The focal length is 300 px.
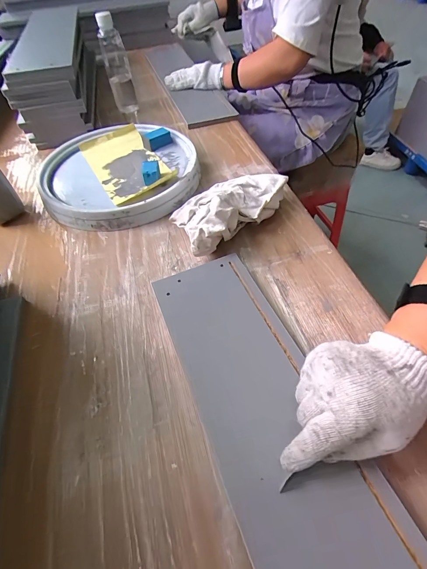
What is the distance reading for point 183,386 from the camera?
1.082ft

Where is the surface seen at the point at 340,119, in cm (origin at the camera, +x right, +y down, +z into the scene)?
(37.3, -48.4, 86.9)

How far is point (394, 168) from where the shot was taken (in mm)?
2025

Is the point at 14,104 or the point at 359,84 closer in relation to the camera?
the point at 14,104

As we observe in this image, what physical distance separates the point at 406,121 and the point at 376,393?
2173 mm

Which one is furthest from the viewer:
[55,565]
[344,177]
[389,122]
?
[389,122]

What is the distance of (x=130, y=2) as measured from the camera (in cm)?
117.0

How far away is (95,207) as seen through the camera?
0.516 meters

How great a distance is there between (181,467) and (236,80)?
0.899 m

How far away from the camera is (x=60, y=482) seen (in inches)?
11.26

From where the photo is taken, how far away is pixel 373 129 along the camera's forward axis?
190.5cm

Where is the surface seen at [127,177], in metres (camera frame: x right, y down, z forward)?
(-0.163, -0.201, 0.558)

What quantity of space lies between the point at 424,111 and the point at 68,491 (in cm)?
225.0

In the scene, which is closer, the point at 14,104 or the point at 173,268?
the point at 173,268

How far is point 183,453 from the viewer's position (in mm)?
292

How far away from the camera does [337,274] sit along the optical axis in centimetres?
41.0

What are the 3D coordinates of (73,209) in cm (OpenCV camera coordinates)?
(-22.8, -12.2, 48.5)

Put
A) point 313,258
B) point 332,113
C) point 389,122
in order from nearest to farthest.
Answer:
point 313,258, point 332,113, point 389,122

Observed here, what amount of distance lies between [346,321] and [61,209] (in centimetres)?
47.3

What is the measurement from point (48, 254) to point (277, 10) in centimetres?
75.6

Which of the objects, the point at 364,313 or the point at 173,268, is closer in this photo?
the point at 364,313

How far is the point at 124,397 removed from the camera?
1.079 ft

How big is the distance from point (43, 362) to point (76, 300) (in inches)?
3.59
